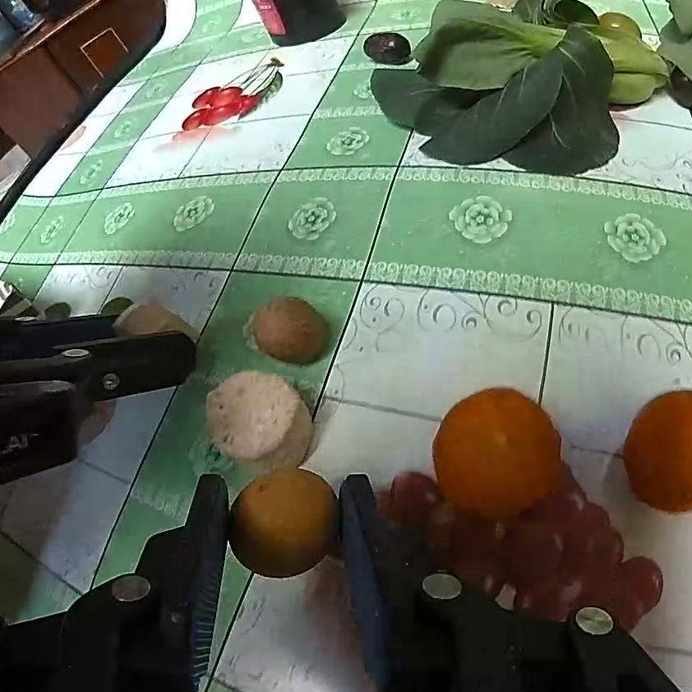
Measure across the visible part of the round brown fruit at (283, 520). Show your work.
Real span ≈ 2.6 cm
Edge pixels: (283, 468), (283, 577)
Span in pixels = 577 − 468 = 109 px
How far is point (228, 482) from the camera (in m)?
0.162
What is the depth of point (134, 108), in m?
0.356
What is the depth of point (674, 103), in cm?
15.6
